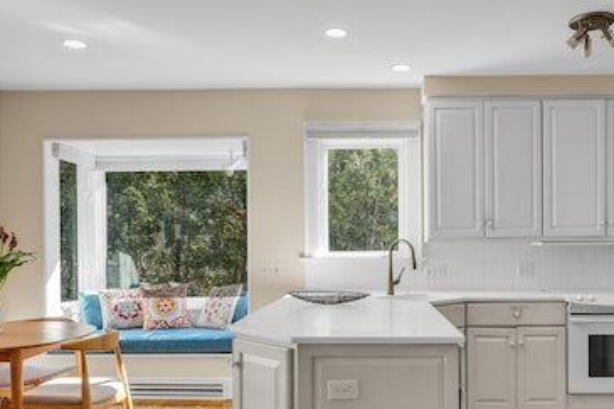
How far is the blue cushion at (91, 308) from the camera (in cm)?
540.2
